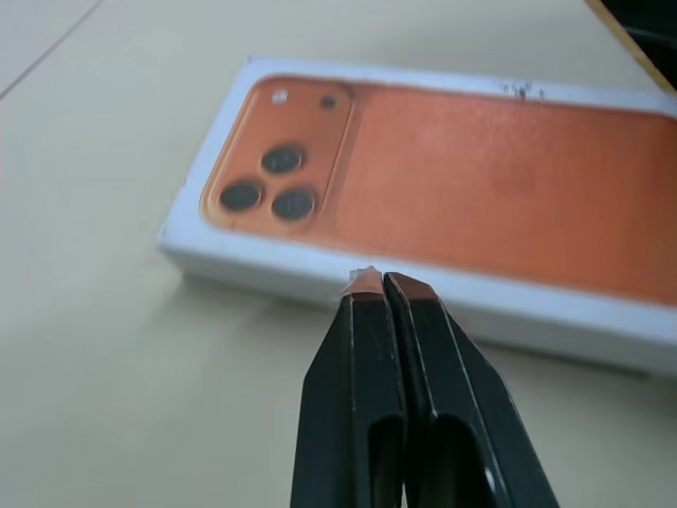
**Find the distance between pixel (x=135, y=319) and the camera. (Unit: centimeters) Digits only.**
14.2

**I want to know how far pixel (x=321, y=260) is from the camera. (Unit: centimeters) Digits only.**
12.5

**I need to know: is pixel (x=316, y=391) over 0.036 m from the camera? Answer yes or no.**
Yes

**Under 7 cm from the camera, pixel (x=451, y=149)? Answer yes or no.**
No

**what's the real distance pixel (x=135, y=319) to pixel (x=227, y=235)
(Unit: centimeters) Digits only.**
4.5

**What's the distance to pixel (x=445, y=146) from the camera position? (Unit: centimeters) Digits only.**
13.7

